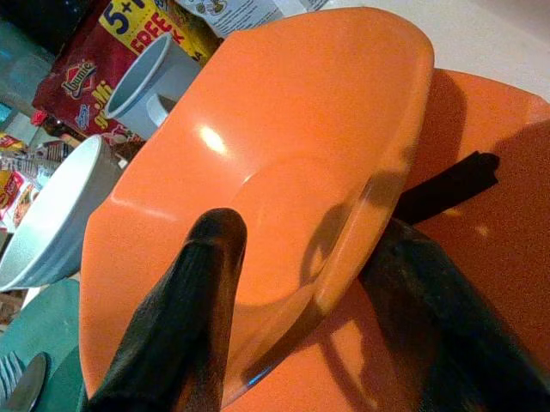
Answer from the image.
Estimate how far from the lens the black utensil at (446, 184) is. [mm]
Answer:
117
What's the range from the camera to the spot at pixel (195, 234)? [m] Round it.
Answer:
0.08
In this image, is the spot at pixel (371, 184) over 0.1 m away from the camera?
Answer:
No
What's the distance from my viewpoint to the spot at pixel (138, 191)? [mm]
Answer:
214
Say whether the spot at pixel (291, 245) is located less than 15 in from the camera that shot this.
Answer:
Yes
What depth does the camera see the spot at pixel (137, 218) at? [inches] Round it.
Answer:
8
